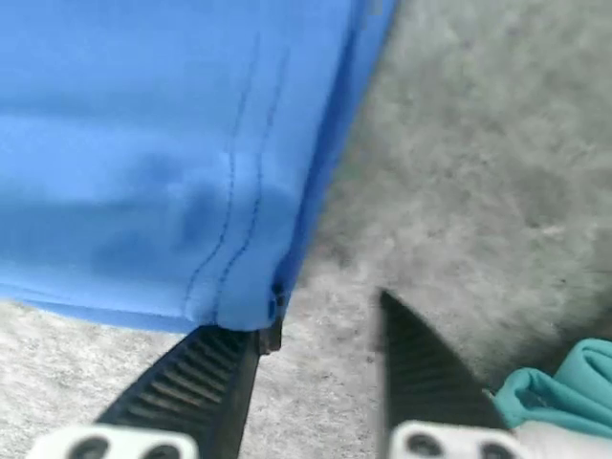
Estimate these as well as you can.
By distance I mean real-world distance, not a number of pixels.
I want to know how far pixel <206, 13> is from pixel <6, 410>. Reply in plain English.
The vector from pixel <206, 13> to pixel <6, 410> has a length of 9 inches.
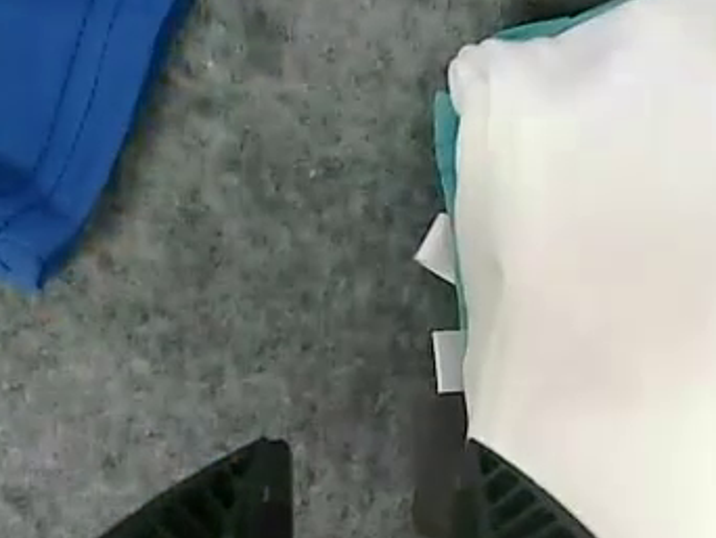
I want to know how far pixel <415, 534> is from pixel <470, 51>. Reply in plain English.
The vector from pixel <415, 534> to pixel <470, 51> has a length of 5 inches.
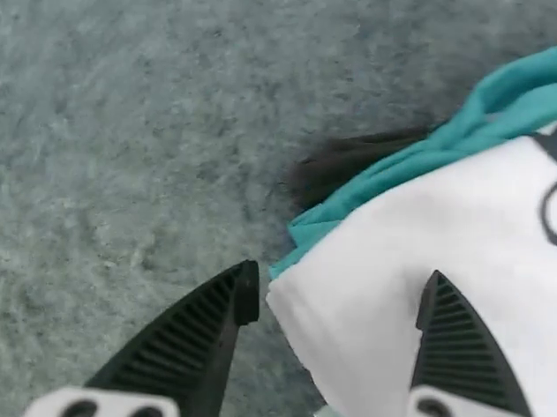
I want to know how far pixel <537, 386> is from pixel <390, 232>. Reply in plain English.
The vector from pixel <537, 386> to pixel <390, 232> has a length of 3 inches.
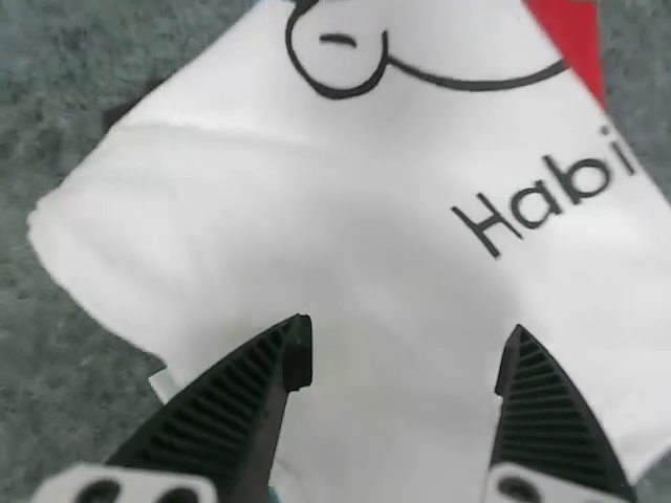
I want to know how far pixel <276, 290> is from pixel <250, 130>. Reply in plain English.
The vector from pixel <276, 290> to pixel <250, 130> has a length of 2 inches.
